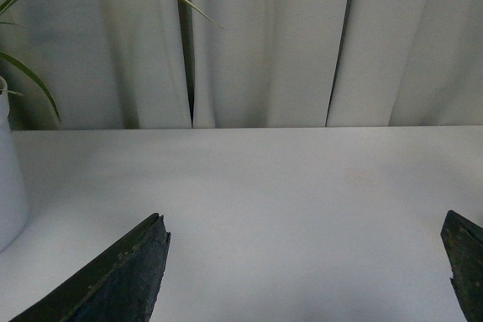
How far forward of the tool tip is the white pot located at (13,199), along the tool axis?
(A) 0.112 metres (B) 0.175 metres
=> (B) 0.175 metres
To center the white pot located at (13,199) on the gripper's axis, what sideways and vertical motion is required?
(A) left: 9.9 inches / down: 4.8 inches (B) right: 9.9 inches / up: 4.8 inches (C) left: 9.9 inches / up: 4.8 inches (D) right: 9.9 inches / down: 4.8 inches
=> (A) left: 9.9 inches / down: 4.8 inches
